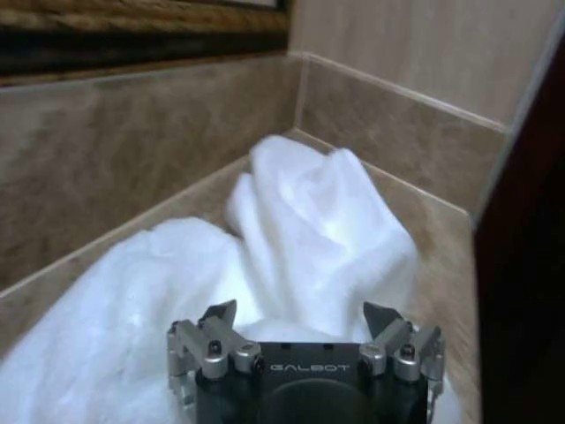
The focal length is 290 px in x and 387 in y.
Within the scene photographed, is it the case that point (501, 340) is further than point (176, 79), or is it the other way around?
point (501, 340)

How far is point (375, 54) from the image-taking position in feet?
1.714

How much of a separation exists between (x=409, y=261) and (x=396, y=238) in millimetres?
18

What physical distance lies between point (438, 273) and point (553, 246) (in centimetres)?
36.7

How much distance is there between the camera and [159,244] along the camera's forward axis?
23.7cm

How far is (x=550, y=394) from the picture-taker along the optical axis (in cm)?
65.3

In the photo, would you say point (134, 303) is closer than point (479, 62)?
Yes

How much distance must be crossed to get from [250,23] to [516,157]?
0.434 metres

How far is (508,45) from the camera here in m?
0.435

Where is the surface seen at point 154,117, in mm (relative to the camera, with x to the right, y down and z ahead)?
(-140, -78, 306)

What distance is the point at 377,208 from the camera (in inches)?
11.03

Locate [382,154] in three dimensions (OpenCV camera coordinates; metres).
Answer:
(0.182, -0.087, 0.545)

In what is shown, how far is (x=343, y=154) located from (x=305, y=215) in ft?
0.267

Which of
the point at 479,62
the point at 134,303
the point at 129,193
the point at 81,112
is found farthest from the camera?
the point at 479,62

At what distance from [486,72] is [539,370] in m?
0.535

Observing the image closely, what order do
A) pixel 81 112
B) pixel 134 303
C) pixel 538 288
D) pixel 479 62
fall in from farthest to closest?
pixel 538 288 → pixel 479 62 → pixel 81 112 → pixel 134 303

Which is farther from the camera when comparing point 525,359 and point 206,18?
point 525,359

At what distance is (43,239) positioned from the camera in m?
0.245

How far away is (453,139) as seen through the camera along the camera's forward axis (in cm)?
48.7

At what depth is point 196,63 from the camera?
1.096ft

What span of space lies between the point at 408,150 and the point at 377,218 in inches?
11.70

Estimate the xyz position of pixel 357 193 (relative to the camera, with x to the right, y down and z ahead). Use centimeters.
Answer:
(7.2, -1.6, 29.0)

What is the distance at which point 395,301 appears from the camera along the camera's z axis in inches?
10.24
